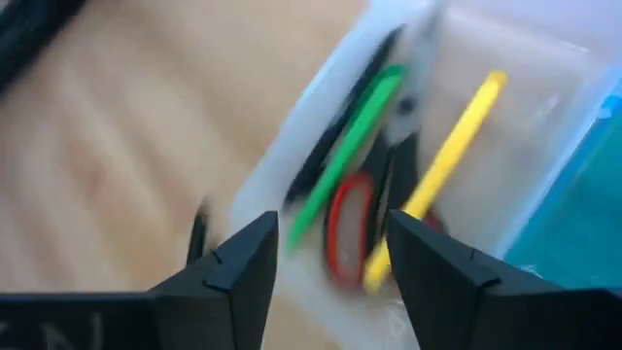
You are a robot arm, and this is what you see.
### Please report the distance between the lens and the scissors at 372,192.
0.199 metres

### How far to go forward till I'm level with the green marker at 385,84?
0.114 metres

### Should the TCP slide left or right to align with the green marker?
right

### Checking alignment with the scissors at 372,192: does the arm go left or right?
right

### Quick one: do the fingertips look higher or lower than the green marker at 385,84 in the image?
lower

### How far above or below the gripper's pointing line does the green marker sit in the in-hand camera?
up by 0.039 metres

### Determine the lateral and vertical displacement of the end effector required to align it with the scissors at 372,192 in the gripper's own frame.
right by 0.029 metres and down by 0.025 metres

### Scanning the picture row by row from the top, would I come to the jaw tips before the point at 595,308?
yes

